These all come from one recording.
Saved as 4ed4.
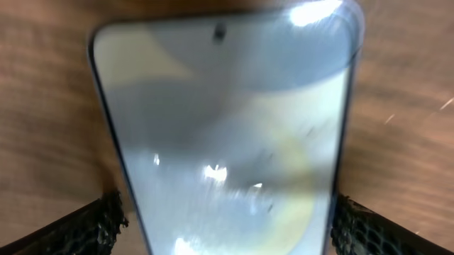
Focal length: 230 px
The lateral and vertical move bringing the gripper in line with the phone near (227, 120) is 0 cm to the right and 4 cm up.
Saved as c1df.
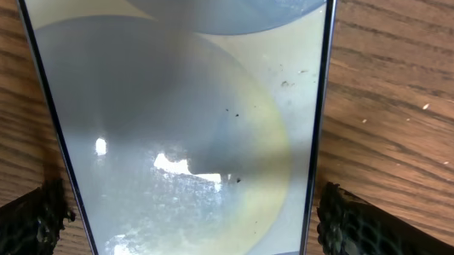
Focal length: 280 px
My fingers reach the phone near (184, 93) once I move 0 cm to the left, 4 cm up and 0 cm back.
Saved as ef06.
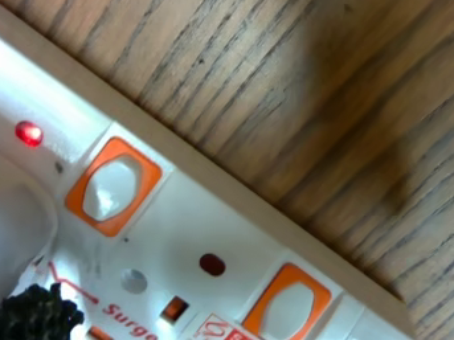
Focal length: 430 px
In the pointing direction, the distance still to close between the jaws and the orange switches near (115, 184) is 2 cm.
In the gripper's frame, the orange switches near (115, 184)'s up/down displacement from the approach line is 2 cm up.
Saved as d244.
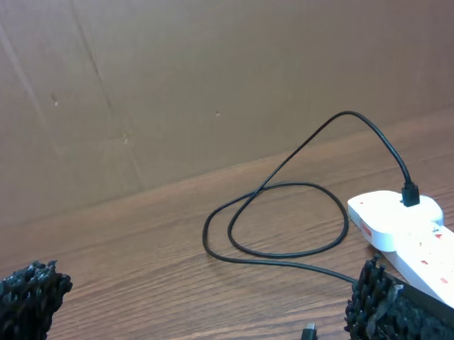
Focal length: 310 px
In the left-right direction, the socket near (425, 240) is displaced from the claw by 21 cm to the right.
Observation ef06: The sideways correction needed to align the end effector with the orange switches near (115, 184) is 4 cm to the left.
